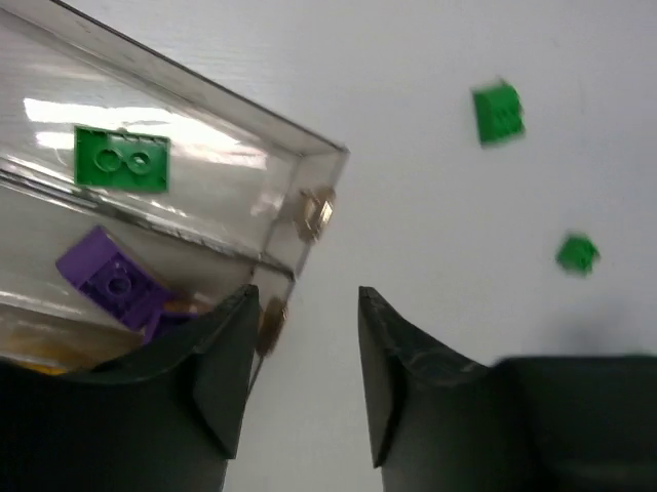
Which object, the spot at (594, 153) or the purple brick located at (113, 285), has more distance to the camera? In terms of distance to the camera, between the spot at (594, 153) and the purple brick located at (113, 285) the larger belongs to the spot at (594, 153).
Which object, the spot at (254, 87) or the green brick located at (121, 159), has more distance to the camera? In terms of distance to the camera, between the spot at (254, 87) and the green brick located at (121, 159) the larger belongs to the spot at (254, 87).
Which object, the spot at (579, 152) or the spot at (27, 179), has more distance to the camera? In terms of distance to the camera, between the spot at (579, 152) and the spot at (27, 179) the larger belongs to the spot at (579, 152).
Which object, the spot at (591, 167) or the spot at (276, 319), has more distance to the camera? In terms of distance to the camera, between the spot at (591, 167) and the spot at (276, 319) the larger belongs to the spot at (591, 167).
What distance is the spot at (412, 179) from the camera at? From the lens, the spot at (412, 179) is about 331 mm away.
